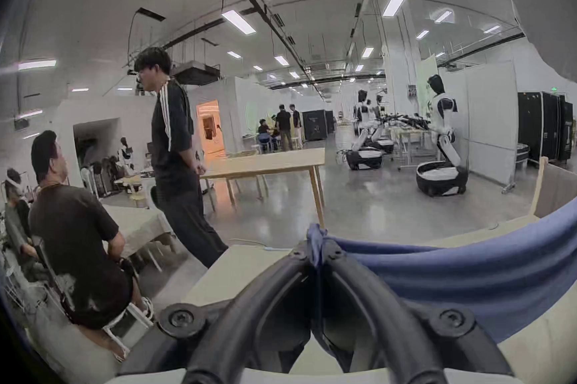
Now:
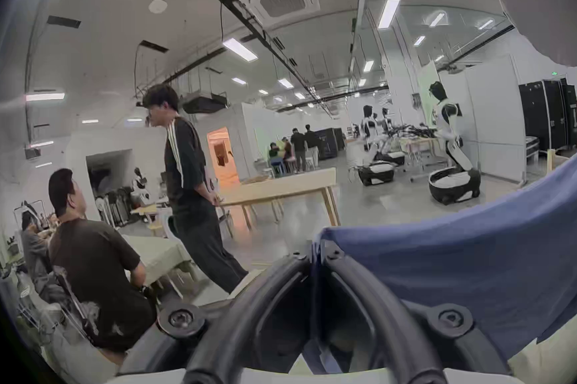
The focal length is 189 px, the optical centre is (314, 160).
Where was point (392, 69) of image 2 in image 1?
[391, 59]
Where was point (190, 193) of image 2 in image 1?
[175, 159]
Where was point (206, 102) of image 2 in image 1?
[199, 73]
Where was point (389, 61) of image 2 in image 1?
[389, 50]
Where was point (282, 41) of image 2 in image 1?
[283, 18]
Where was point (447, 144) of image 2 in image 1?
[438, 138]
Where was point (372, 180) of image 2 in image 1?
[360, 165]
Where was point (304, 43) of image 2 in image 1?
[305, 22]
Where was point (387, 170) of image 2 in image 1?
[375, 156]
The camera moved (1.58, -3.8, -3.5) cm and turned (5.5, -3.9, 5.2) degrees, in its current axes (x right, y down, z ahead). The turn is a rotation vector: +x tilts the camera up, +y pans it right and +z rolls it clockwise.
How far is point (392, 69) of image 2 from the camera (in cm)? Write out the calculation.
Match in image 1: (391, 59)
Lens distortion: too large to triangulate
Estimated depth ≈ 502.9 cm
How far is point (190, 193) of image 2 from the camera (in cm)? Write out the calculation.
Match in image 1: (175, 159)
Lens distortion: too large to triangulate
Estimated depth ≈ 93.2 cm
